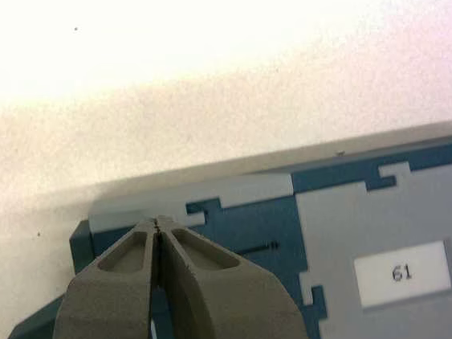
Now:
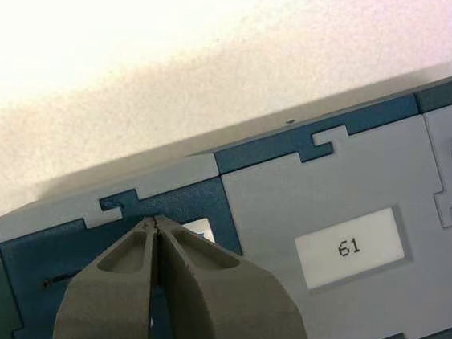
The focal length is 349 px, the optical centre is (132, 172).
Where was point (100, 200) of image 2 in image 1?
[187, 204]
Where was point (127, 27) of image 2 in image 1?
[197, 50]
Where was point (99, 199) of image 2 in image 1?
[186, 203]
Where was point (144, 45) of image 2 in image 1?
[211, 68]
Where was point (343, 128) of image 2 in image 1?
[406, 164]
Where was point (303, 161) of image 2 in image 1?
[368, 190]
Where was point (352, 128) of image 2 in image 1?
[414, 165]
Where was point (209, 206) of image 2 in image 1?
[283, 221]
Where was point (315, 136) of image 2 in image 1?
[381, 169]
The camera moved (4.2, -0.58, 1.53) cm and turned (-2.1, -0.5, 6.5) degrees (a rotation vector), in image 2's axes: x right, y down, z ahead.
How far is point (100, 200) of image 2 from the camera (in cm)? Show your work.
Same point in image 1: (187, 204)
Lens distortion: small
With the camera's turn undone = (187, 204) rotated by (2.1, 0.5, -6.5) degrees = (193, 185)
Shift in x = 193 - 100 = 93 px
Pixels from centre = 193 - 132 = 61 px
Depth = (focal length × move right - pixels from centre × move ahead) / shift = (349 × 4.2 - 61 × 1.53) / 93 = (1465.8 - 93.33) / 93 = 1372.47 / 93 = 14.8 cm
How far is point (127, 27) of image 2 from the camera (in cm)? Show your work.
Same point in image 1: (197, 50)
Lens distortion: small
With the camera's turn undone = (197, 50) rotated by (2.1, 0.5, -6.5) degrees = (186, 28)
Shift in x = 186 - 127 = 59 px
Pixels from centre = 186 - 132 = 54 px
Depth = (focal length × move right - pixels from centre × move ahead) / shift = (349 × 4.2 - 54 × 1.53) / 59 = (1465.8 - 82.62) / 59 = 1383.18 / 59 = 23.4 cm
